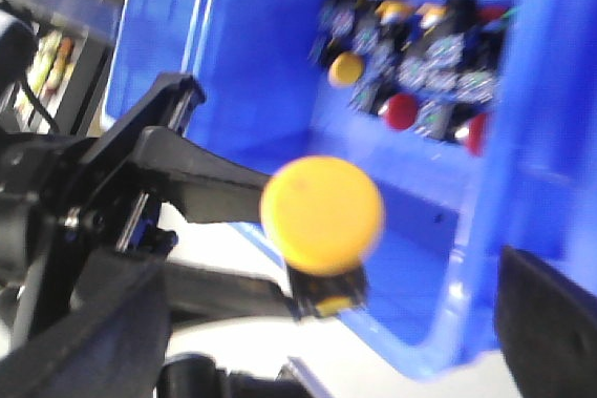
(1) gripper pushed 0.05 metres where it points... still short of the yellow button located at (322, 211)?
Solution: No.
